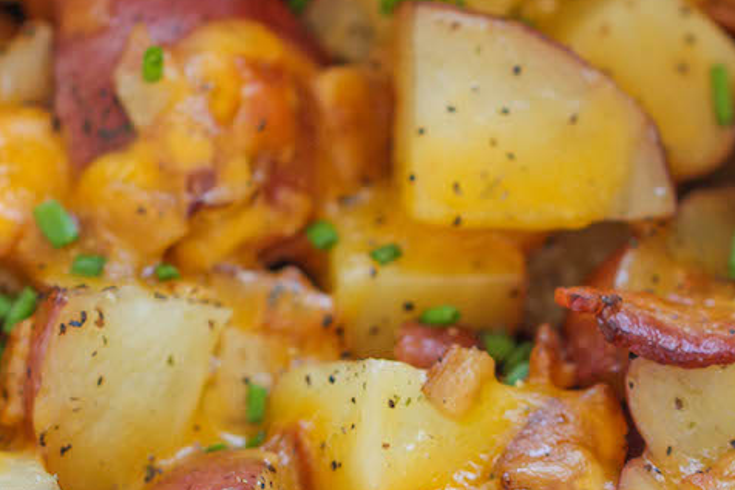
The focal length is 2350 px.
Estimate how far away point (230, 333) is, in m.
0.28
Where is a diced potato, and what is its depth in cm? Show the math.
Position in the image: (514, 130)
Edge pixels: (397, 71), (672, 206)
Size in pixels = √((672 − 397)² + (206 − 71)²) = 306 px
Physical size ≈ 3.7 cm
Distance from the camera = focal length × physical size ÷ size in pixels = 2350 × 3.7 ÷ 306 = 28.4 cm
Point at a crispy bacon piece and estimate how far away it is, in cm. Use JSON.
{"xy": [664, 328], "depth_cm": 26.4}
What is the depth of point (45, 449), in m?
0.27
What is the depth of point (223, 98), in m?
0.28
